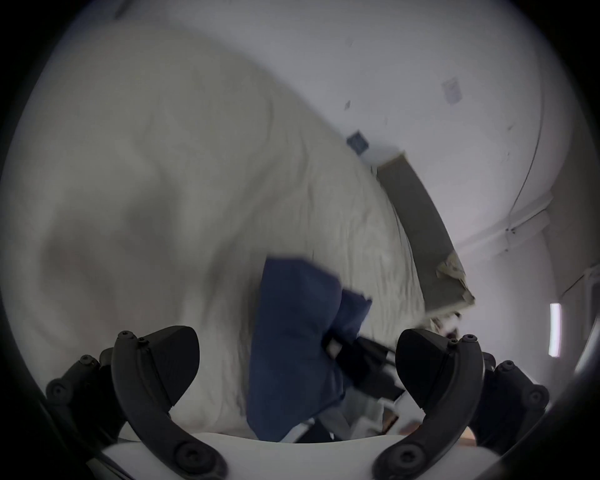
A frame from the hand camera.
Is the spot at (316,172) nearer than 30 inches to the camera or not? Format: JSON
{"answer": true}
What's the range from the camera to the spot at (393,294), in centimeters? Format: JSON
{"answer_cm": 57.6}
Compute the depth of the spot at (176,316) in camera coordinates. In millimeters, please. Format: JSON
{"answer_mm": 114}
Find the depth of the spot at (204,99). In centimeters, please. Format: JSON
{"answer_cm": 20.9}
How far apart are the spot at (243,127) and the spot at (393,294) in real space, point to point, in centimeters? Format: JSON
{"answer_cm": 67.1}
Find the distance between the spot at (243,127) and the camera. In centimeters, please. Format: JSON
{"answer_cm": 26.3}
